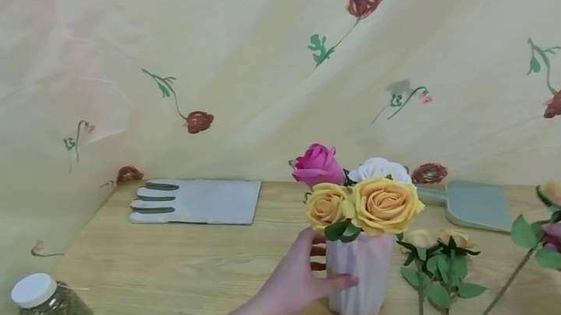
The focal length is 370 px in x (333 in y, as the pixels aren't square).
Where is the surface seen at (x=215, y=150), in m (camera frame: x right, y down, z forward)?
(-0.128, -0.016, 0.735)

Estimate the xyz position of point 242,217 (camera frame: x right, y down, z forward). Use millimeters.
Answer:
(-71, 125, 685)

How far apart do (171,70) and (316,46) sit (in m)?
0.245

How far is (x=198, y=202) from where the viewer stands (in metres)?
0.734

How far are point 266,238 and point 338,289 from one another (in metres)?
0.248

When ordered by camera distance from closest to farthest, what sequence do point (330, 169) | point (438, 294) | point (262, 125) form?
1. point (330, 169)
2. point (438, 294)
3. point (262, 125)

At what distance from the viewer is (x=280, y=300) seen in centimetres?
40.3

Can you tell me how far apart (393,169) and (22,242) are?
1.834 feet

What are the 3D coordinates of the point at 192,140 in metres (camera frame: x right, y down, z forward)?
(-0.170, -0.037, 0.721)

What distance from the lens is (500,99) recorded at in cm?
58.8

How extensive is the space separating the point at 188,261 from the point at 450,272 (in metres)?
0.416

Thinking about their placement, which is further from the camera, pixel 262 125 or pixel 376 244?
pixel 262 125

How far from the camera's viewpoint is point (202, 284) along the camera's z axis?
1.879 feet

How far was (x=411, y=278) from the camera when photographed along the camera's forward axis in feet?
1.756

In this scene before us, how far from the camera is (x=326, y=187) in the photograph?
352mm

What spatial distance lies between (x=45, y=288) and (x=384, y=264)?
1.413 feet

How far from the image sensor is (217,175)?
2.558ft

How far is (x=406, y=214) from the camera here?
11.36 inches

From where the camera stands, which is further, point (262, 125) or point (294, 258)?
point (262, 125)

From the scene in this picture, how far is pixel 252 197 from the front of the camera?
73.9 cm

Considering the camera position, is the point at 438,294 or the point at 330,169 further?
the point at 438,294

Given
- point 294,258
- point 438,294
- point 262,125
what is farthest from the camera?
point 262,125

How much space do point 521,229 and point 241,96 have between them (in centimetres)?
46.8
